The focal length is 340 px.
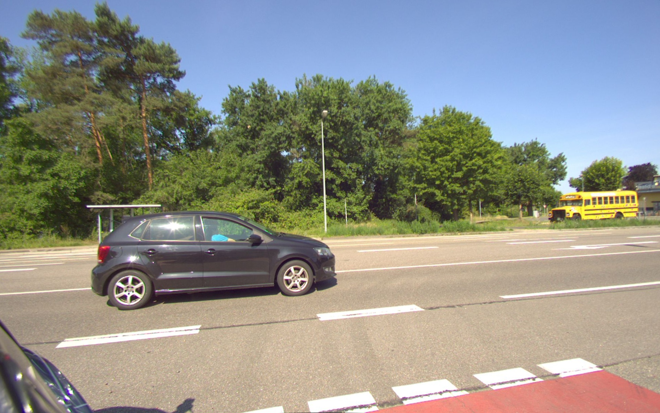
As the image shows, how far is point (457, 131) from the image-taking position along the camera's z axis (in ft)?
84.3

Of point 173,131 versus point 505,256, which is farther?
point 173,131

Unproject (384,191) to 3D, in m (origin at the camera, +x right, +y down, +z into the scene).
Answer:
(6.70, -1.52, 38.60)

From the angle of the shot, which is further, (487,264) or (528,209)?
(528,209)

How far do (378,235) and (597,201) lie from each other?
76.3 feet

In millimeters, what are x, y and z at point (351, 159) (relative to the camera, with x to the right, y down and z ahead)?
(2644, -4441, 34102)

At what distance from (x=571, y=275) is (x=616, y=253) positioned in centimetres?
459

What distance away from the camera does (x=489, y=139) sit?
88.6ft

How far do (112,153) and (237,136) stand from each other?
13.5 meters

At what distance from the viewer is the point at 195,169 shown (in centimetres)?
2776

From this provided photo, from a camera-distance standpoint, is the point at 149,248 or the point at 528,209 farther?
the point at 528,209

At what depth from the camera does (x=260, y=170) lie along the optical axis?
31.1 metres

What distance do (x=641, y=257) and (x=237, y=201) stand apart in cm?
2090

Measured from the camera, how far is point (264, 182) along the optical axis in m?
31.3

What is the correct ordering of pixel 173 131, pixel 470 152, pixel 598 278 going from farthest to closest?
pixel 173 131
pixel 470 152
pixel 598 278

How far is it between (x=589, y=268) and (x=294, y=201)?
83.8 ft

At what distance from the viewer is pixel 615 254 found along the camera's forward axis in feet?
31.4

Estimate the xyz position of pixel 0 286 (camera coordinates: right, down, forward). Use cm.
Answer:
(-636, 155, 674)

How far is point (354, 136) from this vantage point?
100ft

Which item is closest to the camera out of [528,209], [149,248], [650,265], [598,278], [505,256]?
[149,248]

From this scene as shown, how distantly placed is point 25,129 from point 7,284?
19668mm

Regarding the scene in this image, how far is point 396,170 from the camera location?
32849mm

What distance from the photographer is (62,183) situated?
22.3 metres
